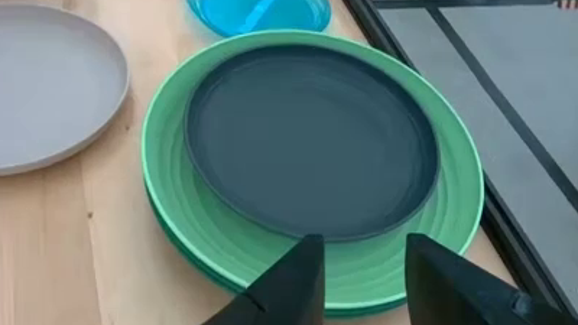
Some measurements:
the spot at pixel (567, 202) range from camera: 1556 mm
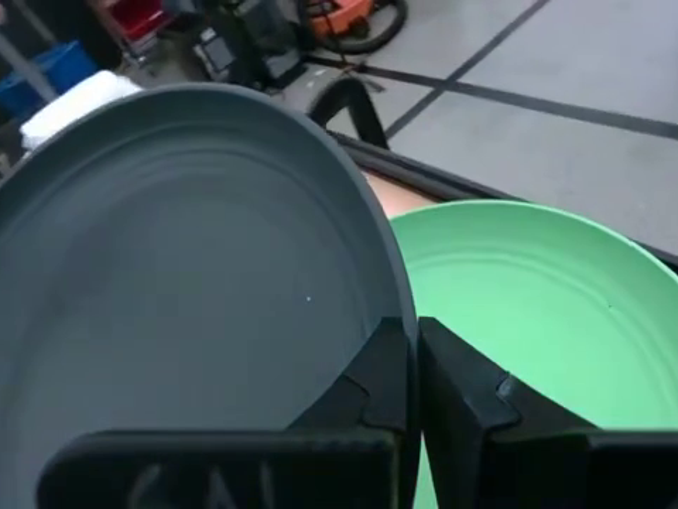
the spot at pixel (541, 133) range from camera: 1609 mm
